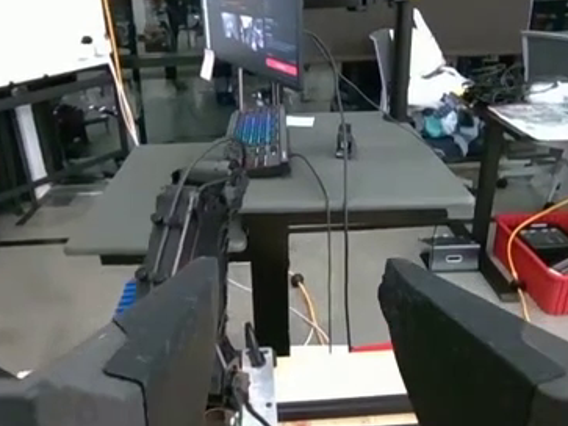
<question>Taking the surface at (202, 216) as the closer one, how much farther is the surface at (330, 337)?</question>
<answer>About 1.52 m.</answer>
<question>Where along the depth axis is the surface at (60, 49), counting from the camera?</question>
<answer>About 2.63 m from the camera.</answer>
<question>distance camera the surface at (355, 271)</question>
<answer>Close to 2.51 m.</answer>
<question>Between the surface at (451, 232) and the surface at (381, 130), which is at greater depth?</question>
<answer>The surface at (451, 232) is more distant.</answer>
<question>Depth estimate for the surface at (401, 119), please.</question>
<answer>The depth is 1.37 m.</answer>
